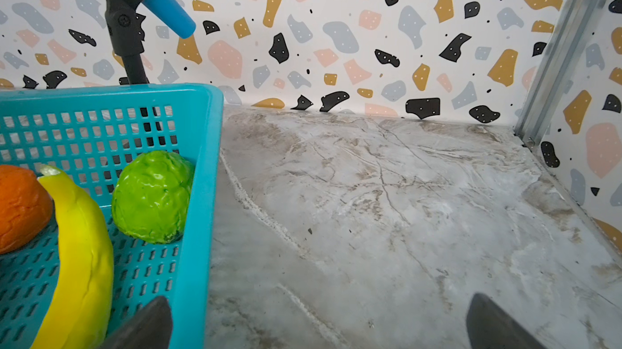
**How far is it from the fingertips to the basket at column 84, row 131? (Unit: centimetres) Roughly is fine. Digits only.**
28

**Left/right offset of the green fruit with respect to the end effector? (Unit: centimetres) Roughly is fine. Digits only. Count right as positive.**
-13

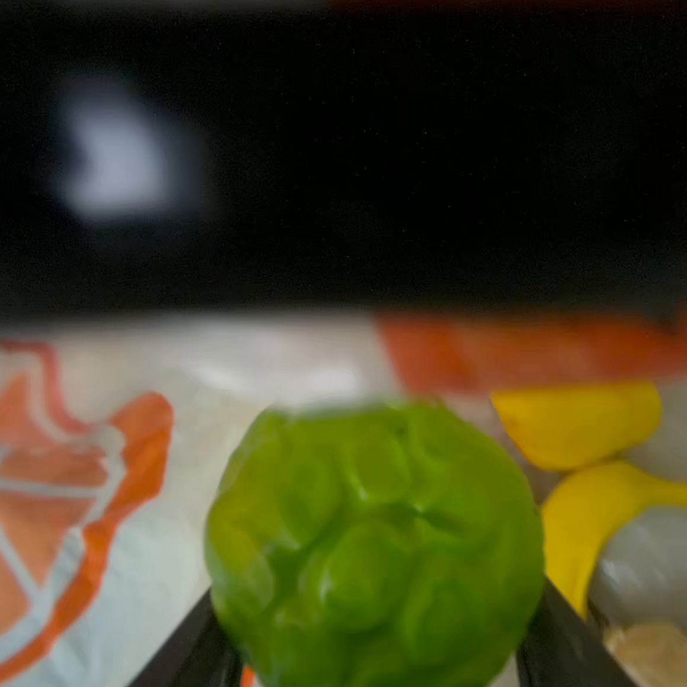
**How far is it from the fingertips to the banana at column 602, row 494? (Unit: centimetres) Roughly is fine. Digits only.**
12

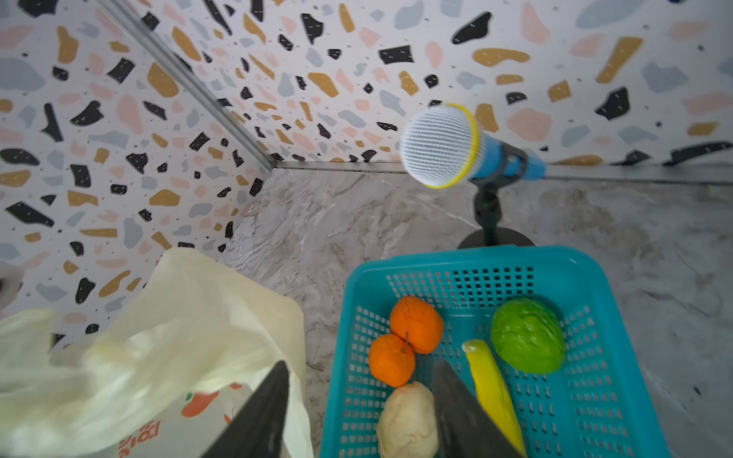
**How far is it from the fingertips to the green fruit? (Unit: centimetres) Roughly is fine. Digits only.**
24

